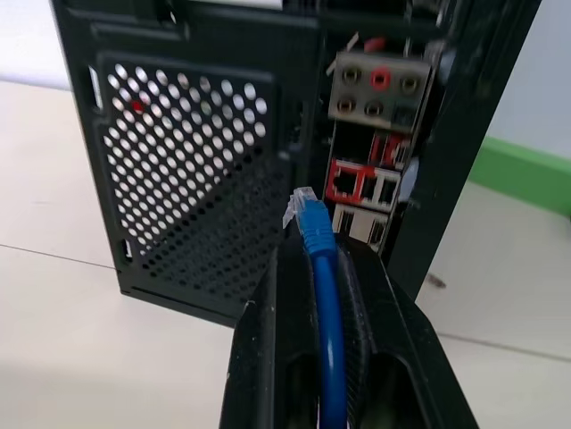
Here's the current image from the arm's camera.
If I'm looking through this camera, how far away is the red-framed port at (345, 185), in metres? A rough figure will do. 0.17 metres
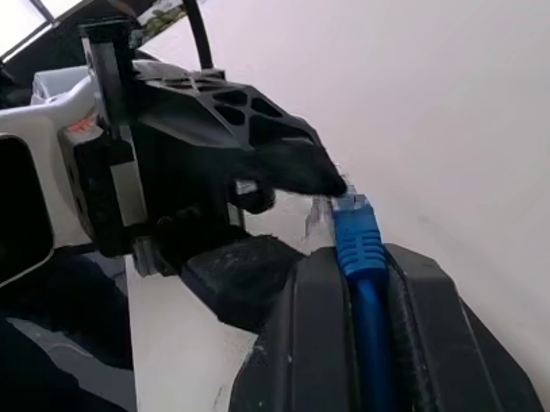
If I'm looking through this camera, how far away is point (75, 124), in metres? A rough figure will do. 0.18 metres
